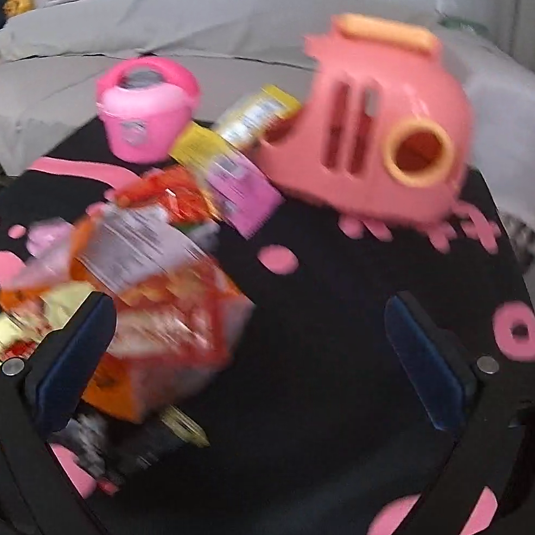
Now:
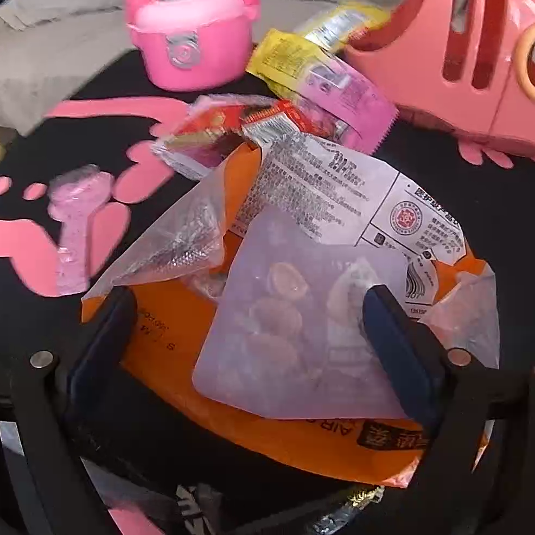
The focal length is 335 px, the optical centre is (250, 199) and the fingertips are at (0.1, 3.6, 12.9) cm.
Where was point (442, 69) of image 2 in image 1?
[322, 160]
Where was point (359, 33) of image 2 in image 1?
[271, 122]
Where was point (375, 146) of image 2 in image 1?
[260, 223]
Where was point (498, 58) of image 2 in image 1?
[371, 151]
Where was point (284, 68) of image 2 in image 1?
[196, 158]
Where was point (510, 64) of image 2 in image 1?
[380, 156]
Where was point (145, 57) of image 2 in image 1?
[107, 132]
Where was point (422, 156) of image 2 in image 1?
[304, 230]
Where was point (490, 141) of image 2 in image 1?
[371, 216]
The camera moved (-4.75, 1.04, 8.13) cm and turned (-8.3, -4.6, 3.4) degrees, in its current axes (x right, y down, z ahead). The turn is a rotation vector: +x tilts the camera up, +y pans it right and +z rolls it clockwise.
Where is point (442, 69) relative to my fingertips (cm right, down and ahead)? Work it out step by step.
Match in image 1: (322, 160)
Lens distortion: too large to triangulate
Estimated depth ~ 18.3 cm
Right of the camera ~ 12.8 cm
Down from the camera ~ -8.6 cm
Offset = (right, down, depth) - fingertips = (12.8, -8.6, 18.3) - (0.1, 3.6, 12.9) = (12.7, -12.2, 5.4) cm
If I closed now, would that point be between the fingertips? no
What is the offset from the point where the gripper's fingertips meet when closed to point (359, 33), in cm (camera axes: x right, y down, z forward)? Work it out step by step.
Match in image 1: (271, 122)
Lens distortion: too large to triangulate
Estimated depth ~ 24.5 cm
Right of the camera ~ 9.2 cm
Down from the camera ~ -14.0 cm
Offset = (right, down, depth) - fingertips = (9.2, -14.0, 24.5) - (0.1, 3.6, 12.9) = (9.1, -17.6, 11.6) cm
If I closed now, would that point be between the fingertips? no
